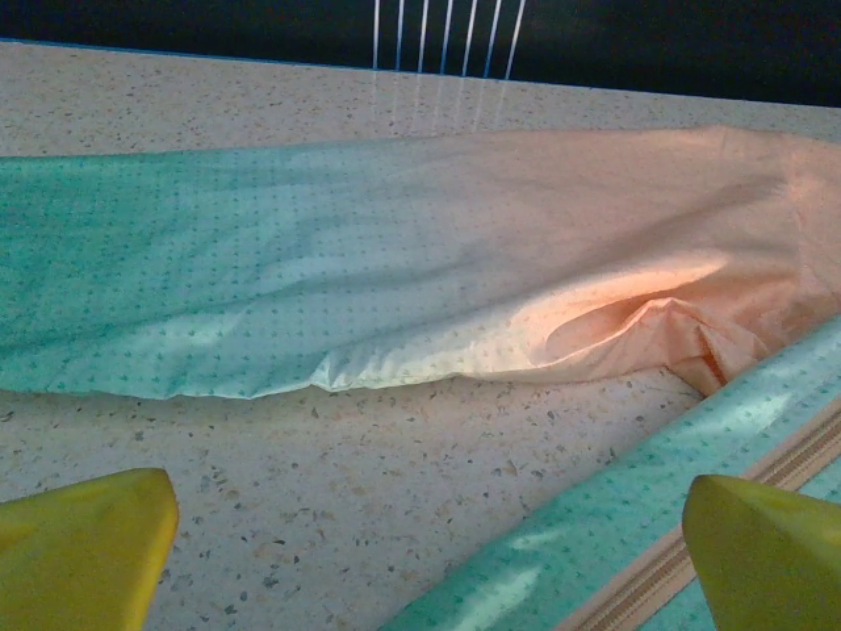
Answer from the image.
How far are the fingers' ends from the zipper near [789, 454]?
6 inches.
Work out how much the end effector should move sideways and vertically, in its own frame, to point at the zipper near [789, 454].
Right 5 inches / down 2 inches.
